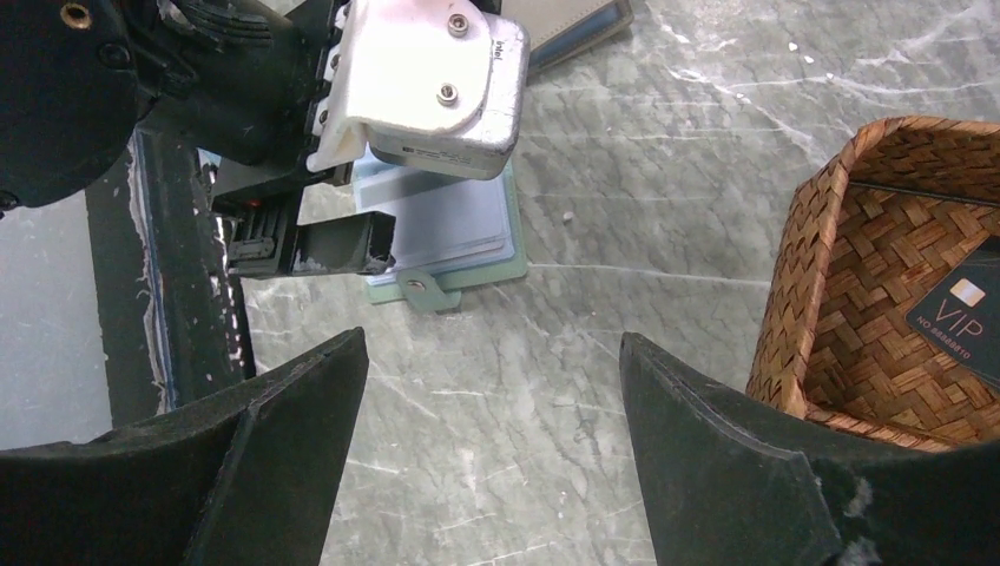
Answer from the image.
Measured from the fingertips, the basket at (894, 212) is 21.6 cm away.
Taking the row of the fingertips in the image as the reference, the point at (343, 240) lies above it.
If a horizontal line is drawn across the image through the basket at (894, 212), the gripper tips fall below it.
